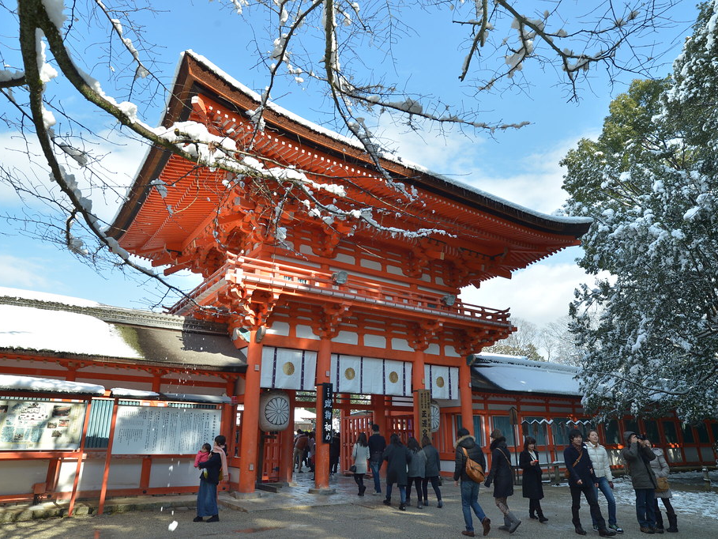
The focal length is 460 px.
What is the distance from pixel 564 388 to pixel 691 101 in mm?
10386

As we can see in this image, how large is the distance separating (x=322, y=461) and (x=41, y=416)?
18.9ft

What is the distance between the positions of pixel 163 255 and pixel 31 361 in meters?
6.82

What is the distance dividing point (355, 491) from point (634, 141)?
14.9 meters

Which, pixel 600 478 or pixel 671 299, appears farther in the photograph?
pixel 671 299

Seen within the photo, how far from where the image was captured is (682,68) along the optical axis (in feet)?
39.1

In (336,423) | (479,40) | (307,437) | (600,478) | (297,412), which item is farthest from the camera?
(336,423)

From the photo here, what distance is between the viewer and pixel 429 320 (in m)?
12.9

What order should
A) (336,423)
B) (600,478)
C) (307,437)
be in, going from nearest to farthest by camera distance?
1. (600,478)
2. (307,437)
3. (336,423)

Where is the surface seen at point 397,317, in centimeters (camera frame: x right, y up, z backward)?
(105, -130, -1264)

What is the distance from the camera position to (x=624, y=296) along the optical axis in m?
13.4

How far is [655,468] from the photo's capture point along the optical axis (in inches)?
283

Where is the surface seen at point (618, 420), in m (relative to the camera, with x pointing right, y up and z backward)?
(9.57, -5.58, -17.35)

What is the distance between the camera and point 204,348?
10.4 m

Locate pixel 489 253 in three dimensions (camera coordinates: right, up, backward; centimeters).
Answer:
(423, 53, -1518)

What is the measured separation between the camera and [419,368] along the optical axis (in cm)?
1314

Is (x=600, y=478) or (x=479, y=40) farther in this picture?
(x=600, y=478)

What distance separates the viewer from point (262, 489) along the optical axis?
10.7 m

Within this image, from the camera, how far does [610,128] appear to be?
1874 centimetres

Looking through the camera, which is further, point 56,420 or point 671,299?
point 671,299

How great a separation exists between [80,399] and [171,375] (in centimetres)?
255

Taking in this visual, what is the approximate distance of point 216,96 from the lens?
832 cm

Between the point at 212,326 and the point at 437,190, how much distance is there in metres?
6.59
